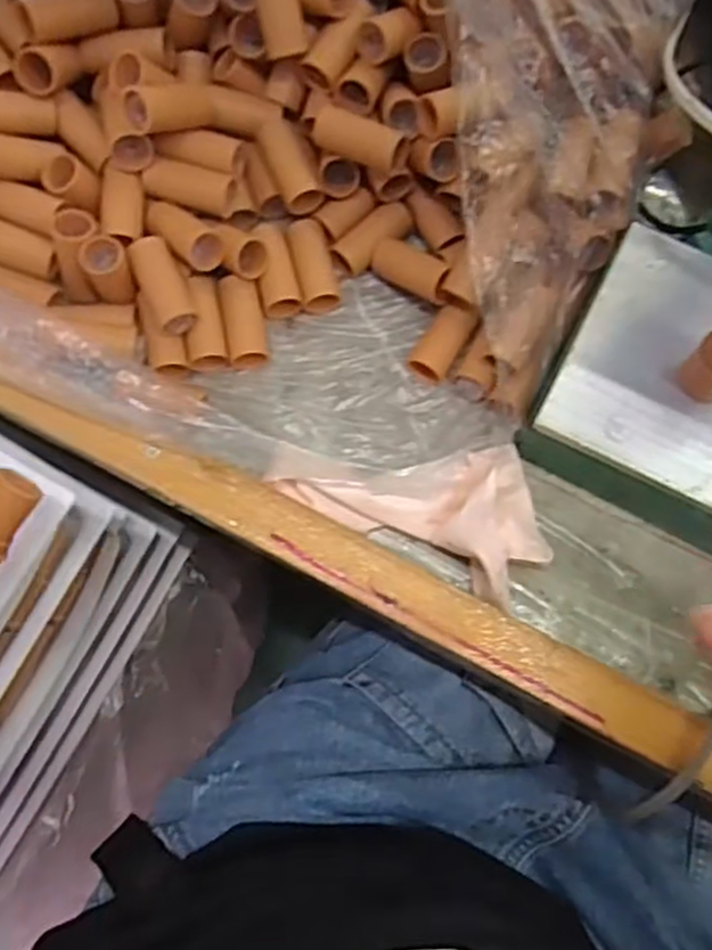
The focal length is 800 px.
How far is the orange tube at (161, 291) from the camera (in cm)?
40.3
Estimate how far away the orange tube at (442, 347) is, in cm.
42.0
